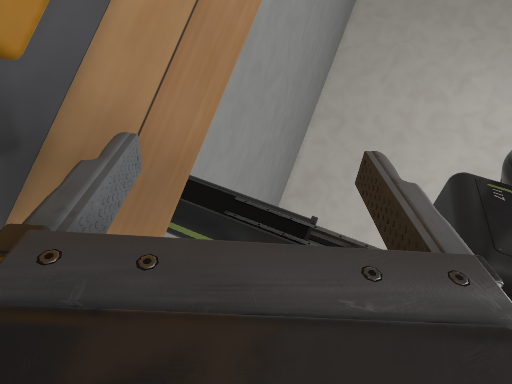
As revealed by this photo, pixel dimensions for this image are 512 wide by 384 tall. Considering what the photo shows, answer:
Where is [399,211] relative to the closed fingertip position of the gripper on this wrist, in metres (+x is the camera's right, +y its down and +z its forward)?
(0.057, 0.024, -0.041)

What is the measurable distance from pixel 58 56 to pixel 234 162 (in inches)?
110.06

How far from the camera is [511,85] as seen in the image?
5975 millimetres

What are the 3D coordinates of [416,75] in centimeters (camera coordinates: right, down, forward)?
(316.2, -229.5, 632.0)

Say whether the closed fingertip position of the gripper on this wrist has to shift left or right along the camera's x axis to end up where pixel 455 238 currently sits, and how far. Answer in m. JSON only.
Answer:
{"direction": "right", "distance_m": 0.069}

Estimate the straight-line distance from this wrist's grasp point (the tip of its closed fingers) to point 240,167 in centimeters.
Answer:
301.8

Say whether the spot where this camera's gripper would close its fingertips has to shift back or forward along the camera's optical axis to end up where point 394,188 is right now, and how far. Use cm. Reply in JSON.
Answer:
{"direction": "back", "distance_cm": 3.1}

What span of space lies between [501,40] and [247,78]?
6.309 metres

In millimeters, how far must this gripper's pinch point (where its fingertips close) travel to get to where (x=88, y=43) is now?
110

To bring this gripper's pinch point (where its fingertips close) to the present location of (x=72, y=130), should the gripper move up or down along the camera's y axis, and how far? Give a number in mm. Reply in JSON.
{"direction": "up", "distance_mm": 20}

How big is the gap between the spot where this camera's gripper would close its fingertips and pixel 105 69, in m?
0.116

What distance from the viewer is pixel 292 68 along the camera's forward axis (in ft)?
12.357

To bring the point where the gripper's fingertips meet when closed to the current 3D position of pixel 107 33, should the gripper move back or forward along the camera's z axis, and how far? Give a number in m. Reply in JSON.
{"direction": "forward", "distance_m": 0.030}

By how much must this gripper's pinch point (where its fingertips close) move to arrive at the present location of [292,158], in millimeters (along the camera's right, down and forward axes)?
(684, -609, 5829)

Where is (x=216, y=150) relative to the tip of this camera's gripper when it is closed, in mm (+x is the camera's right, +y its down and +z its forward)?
(-300, -301, 2291)

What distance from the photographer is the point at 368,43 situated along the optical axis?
6.614m

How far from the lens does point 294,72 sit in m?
3.921

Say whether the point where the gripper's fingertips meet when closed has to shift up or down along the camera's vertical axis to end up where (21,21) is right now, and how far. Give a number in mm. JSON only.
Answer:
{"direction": "up", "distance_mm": 39}

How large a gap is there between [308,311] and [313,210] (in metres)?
6.242

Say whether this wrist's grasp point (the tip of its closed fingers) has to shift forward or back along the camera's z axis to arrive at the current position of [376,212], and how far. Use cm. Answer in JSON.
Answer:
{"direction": "back", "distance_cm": 2.1}
